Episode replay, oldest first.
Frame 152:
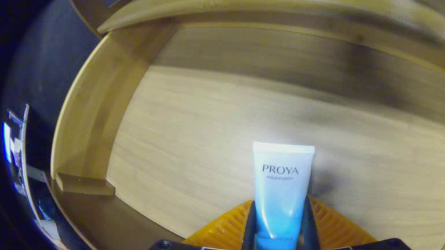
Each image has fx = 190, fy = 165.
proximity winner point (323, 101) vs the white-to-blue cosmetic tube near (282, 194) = white-to-blue cosmetic tube near (282, 194)
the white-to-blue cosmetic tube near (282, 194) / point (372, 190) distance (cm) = 10.1
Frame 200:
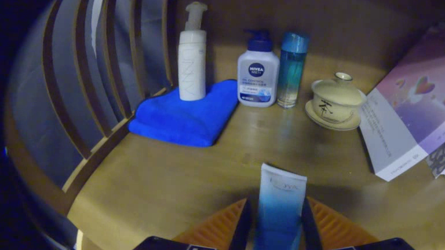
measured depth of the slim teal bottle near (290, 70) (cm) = 24.1
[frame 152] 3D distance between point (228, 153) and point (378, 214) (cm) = 17.2
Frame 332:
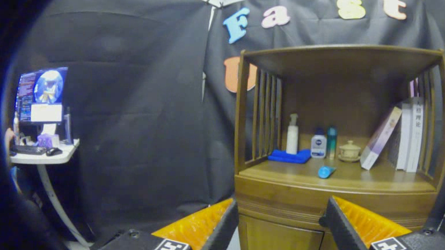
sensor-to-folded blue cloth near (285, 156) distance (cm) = 62.1
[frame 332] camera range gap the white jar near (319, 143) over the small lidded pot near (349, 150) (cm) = 10.4
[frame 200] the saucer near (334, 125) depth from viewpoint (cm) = 20.9
